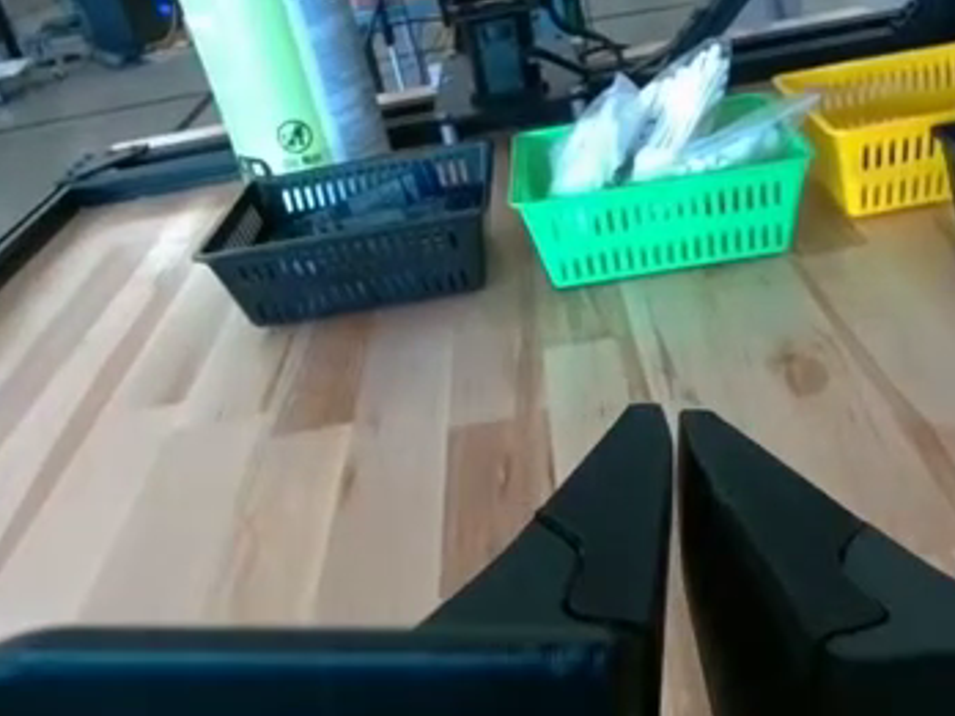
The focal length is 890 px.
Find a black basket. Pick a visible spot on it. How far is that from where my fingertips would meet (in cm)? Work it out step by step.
Where the fingertips would meet: pixel (672, 464), depth ≈ 11.0 cm
Black basket: pixel (295, 275), depth ≈ 46.7 cm
Forward = object depth − fingertip depth = 46.7 − 11.0 = 35.7 cm
Right of the fingertips ≈ -16.5 cm
Down from the fingertips ≈ -3.7 cm
Total distance = √(forward² + right² + down²) = √(35.7² + (-16.5)² + (-3.7)²) = 39.5 cm
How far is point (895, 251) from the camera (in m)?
0.46
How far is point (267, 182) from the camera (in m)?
0.55
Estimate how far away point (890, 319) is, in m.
0.40
